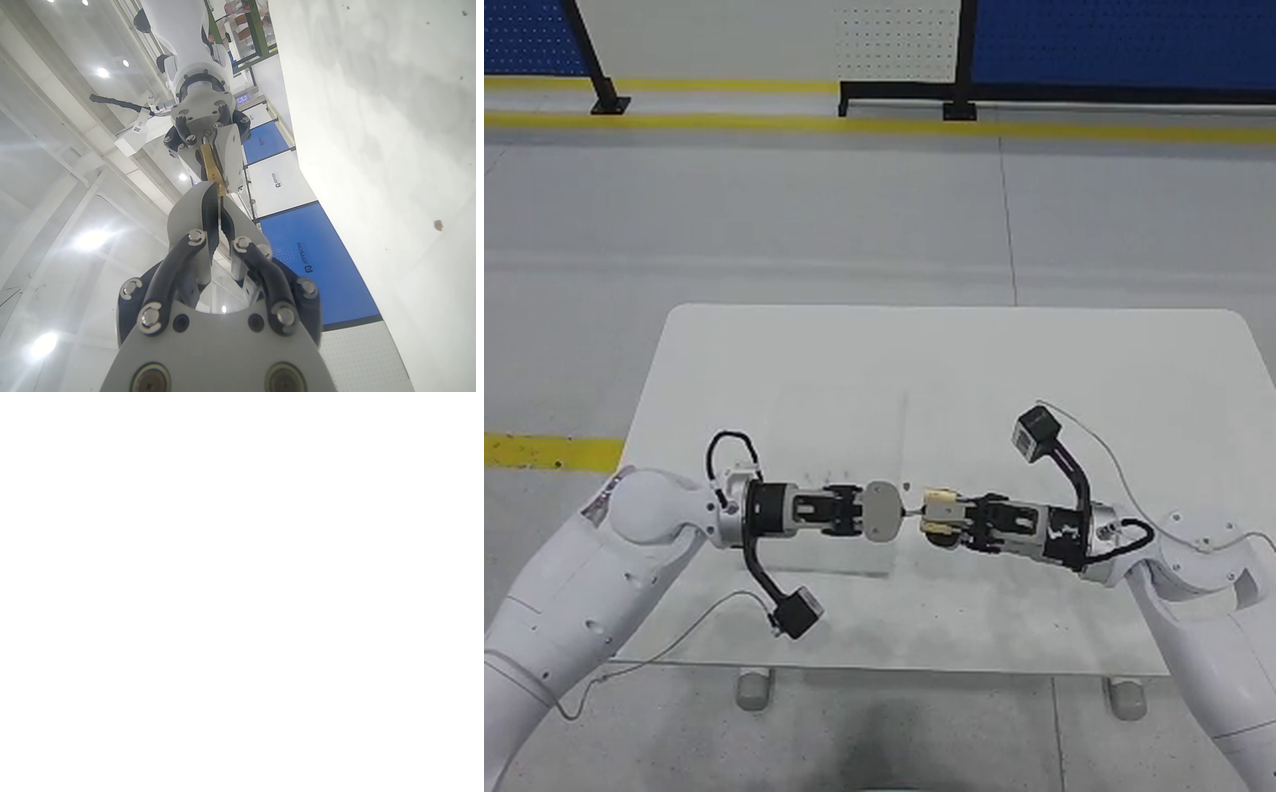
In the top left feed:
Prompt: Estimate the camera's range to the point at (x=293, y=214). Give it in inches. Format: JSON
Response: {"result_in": 99.5}

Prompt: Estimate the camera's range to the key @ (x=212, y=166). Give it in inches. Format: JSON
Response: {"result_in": 6.0}

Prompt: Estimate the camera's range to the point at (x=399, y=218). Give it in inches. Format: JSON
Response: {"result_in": 9.1}

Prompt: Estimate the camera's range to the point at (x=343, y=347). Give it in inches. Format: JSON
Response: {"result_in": 57.2}

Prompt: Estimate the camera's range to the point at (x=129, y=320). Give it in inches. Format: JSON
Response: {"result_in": 2.5}

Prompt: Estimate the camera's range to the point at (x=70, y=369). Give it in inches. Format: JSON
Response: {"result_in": 92.0}

